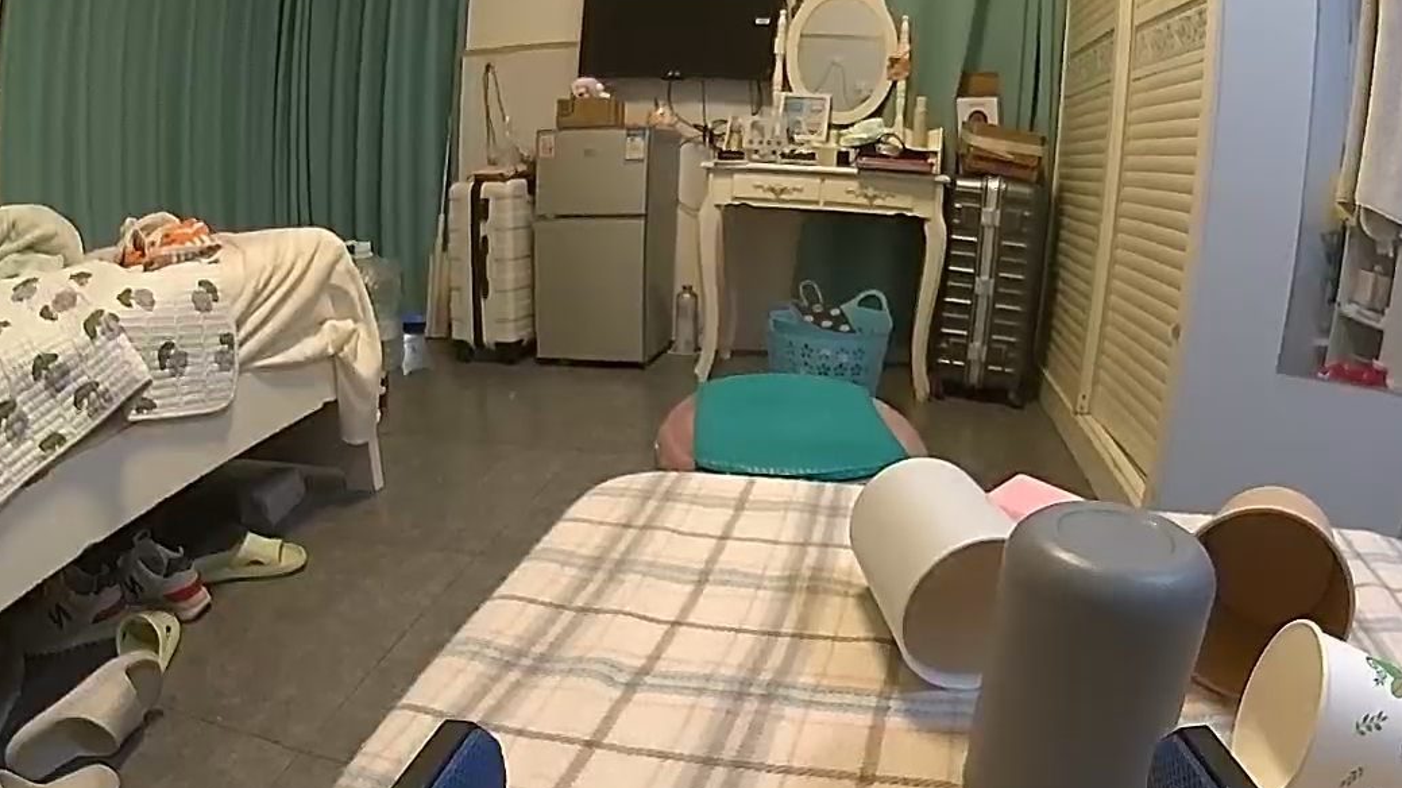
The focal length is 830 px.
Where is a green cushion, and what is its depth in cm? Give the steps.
Location: (760, 425)
Opposite edges: (694, 419), (891, 431)
Apparent size = √((891 − 694)² + (431 − 419)²) = 197 px
Physical size ≈ 18.7 cm
Distance = focal length × physical size / apparent size = 830 × 18.7 / 197 = 78.8 cm
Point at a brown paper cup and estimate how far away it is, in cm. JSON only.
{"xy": [1270, 541], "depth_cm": 32.8}
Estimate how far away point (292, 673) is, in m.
1.064
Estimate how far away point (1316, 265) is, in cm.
131.6
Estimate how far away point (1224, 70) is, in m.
1.178
